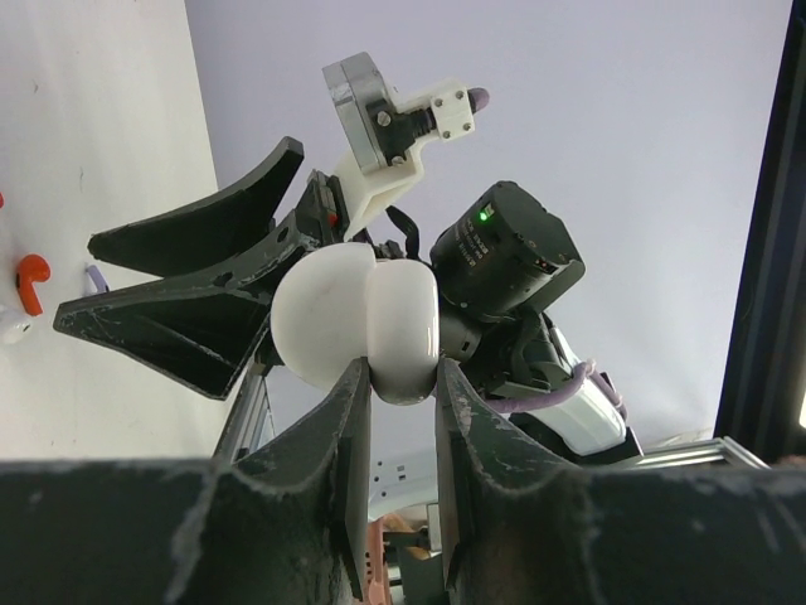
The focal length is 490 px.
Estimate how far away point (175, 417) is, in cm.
44.8
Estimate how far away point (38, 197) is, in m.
0.277
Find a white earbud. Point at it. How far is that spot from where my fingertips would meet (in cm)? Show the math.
Where the fingertips would meet: pixel (402, 365), depth: about 14.9 cm
White earbud: pixel (15, 324), depth: about 24.7 cm
Ahead = object depth - fingertip depth = 24.7 - 14.9 = 9.8 cm
Right of the fingertips: about -19.9 cm
Down from the fingertips: about -0.7 cm
Distance = sqrt(ahead^2 + right^2 + down^2) = sqrt(9.8^2 + (-19.9)^2 + (-0.7)^2) = 22.2 cm
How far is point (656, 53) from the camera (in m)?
0.772
